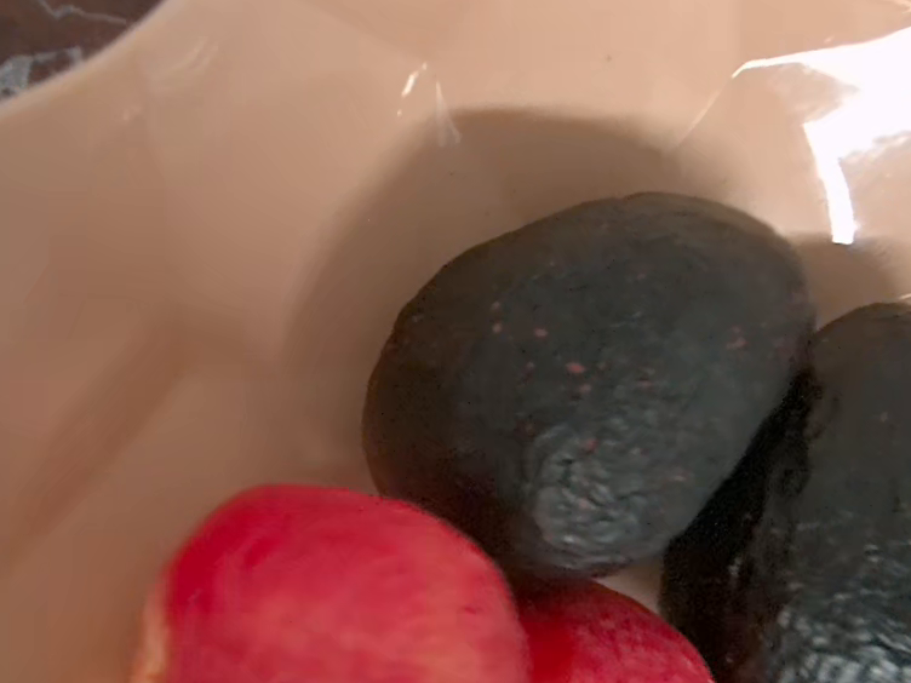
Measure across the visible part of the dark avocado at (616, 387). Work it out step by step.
Actual span ~ 5.6 cm
Endpoints: (442, 268), (732, 467)
Apparent span = sqrt((732 - 442)**2 + (467 - 268)**2) = 352 px
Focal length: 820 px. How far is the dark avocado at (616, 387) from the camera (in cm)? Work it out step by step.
Distance from the camera = focal length * actual span / apparent span = 820 * 5.6 / 352 = 13.0 cm
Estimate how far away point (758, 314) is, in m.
0.139
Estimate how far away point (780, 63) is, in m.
0.166
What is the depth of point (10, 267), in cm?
9.8
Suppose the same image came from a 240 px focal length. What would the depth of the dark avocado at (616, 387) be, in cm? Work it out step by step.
Distance from the camera = focal length * actual span / apparent span = 240 * 5.6 / 352 = 3.8 cm
